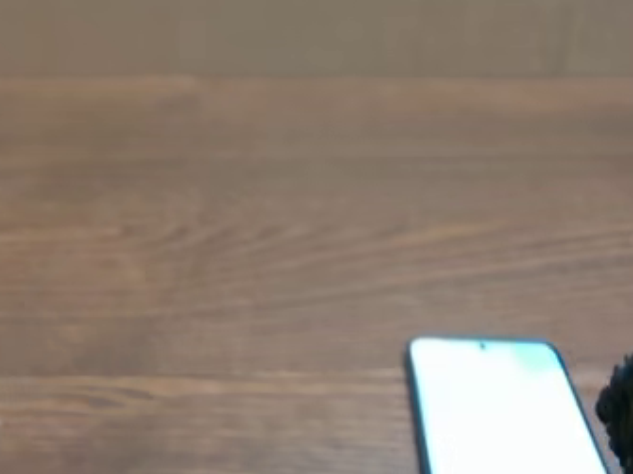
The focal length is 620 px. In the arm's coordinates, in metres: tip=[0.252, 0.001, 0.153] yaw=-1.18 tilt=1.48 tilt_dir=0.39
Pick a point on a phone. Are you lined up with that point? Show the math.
Phone: at (497, 418)
Spot straight below the gripper: below the image
Error right in the image ≈ 0.105 m
Error up in the image ≈ 0.113 m
Image right, in the arm's axes = (cos(yaw), sin(yaw)) = (cos(-1.18), sin(-1.18)) = (0.381, -0.925)
Image up, in the arm's axes = (-sin(yaw), cos(yaw)) = (0.925, 0.381)
Move = error right · image right + error up · image up = 0.105 · (0.381, -0.925) + 0.113 · (0.925, 0.381) = (0.145, -0.054) m
New position = tip + move = (0.252, 0.001) + (0.145, -0.054) = (0.397, -0.053) m
Length of the move = √(0.145² + (-0.054)²) = 0.155 m
Lined up (within 0.02 m)? 0.155 ≥ 0.02, so no
